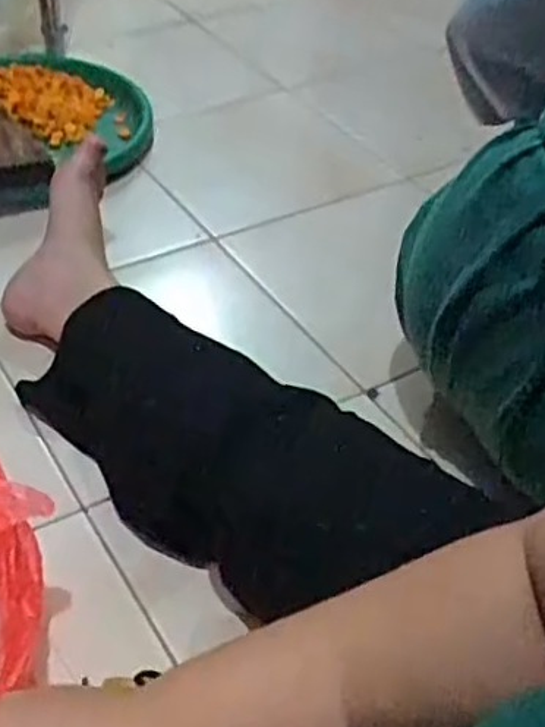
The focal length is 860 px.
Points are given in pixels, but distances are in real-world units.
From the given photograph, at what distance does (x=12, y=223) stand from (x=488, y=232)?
1.955 feet

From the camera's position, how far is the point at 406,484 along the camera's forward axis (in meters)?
0.613

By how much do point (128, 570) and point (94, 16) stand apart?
0.966 metres

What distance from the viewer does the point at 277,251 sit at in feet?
3.537

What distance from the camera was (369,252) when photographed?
3.597 ft

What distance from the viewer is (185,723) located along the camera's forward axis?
1.339 feet

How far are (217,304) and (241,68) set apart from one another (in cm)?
51.8

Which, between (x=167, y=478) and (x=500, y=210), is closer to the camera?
(x=500, y=210)

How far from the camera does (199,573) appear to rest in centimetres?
68.8

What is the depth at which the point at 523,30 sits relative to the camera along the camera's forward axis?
757 millimetres

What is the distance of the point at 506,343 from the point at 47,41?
3.196ft

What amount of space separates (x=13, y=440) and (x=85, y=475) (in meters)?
0.082

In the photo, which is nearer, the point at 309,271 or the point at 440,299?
the point at 440,299

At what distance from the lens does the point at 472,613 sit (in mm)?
383

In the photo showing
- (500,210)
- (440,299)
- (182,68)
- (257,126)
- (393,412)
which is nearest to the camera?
(500,210)

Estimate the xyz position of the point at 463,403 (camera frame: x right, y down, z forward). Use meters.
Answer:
(0.160, 0.034, 0.735)

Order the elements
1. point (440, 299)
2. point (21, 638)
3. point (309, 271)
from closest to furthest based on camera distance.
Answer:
point (21, 638), point (440, 299), point (309, 271)

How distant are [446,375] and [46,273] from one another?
1.337ft

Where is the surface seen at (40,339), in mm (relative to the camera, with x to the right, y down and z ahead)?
(-233, -24, 858)

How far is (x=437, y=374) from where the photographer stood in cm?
74.4

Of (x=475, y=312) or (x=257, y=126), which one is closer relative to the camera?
(x=475, y=312)

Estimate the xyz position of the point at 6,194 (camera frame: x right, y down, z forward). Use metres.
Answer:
(-0.304, -0.193, 0.980)

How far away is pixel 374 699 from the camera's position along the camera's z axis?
39.1cm
